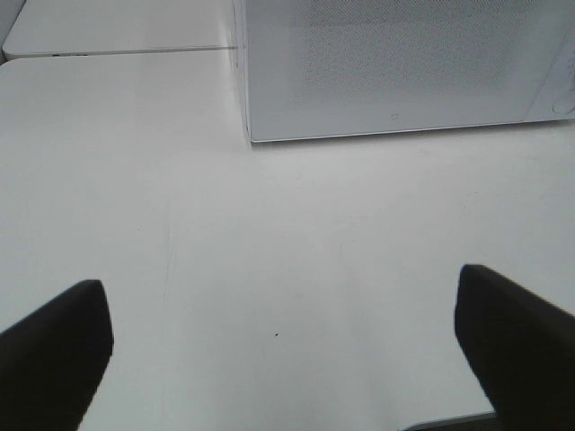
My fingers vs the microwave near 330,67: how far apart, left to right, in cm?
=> 5.3 to the right
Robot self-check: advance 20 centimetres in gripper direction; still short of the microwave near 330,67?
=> yep
